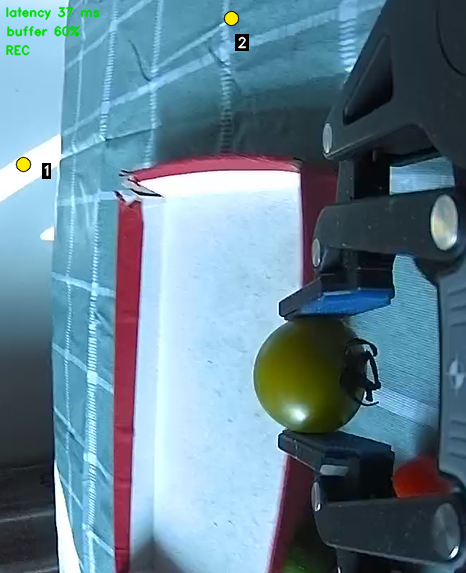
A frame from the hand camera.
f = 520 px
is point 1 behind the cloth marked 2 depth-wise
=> yes
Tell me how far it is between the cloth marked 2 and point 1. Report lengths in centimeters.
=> 87.3 cm
